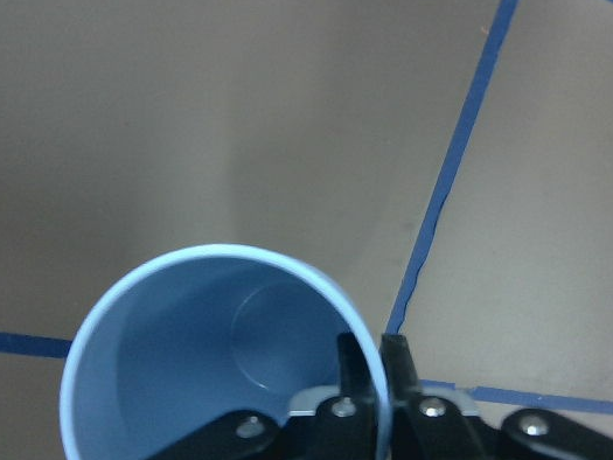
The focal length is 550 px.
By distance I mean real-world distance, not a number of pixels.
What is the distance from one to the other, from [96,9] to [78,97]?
0.035 m

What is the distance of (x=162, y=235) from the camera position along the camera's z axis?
0.252 metres

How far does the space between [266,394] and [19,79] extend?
0.525 ft

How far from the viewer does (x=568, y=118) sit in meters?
0.294

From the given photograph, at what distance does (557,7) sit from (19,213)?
0.893 ft

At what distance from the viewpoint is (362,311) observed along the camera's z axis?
0.293m

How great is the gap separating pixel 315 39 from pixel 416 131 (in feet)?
0.221

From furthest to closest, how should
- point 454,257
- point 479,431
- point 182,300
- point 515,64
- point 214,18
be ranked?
point 454,257 > point 515,64 > point 214,18 > point 182,300 > point 479,431

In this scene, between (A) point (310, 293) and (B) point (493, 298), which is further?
(B) point (493, 298)

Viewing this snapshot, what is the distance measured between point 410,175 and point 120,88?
14.2cm

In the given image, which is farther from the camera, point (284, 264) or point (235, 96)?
point (235, 96)

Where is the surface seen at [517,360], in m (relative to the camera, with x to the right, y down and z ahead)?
(0.132, 0.082, 0.335)

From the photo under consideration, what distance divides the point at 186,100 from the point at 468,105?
14.0 cm

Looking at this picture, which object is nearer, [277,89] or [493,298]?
[277,89]

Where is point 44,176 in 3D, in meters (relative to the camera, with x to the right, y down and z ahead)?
(-0.108, -0.022, 0.232)

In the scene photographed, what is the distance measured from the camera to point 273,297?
0.237 meters

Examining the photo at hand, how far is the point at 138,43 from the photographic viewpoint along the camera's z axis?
0.227 m

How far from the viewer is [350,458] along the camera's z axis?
0.312 ft

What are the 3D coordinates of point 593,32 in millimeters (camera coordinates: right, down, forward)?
(152, -105, 283)

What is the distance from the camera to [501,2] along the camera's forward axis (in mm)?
265

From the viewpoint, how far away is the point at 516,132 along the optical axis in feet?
0.944

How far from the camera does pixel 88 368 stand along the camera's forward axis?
14.8 centimetres

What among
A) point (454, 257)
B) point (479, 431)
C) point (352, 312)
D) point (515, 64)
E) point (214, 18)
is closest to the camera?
point (479, 431)
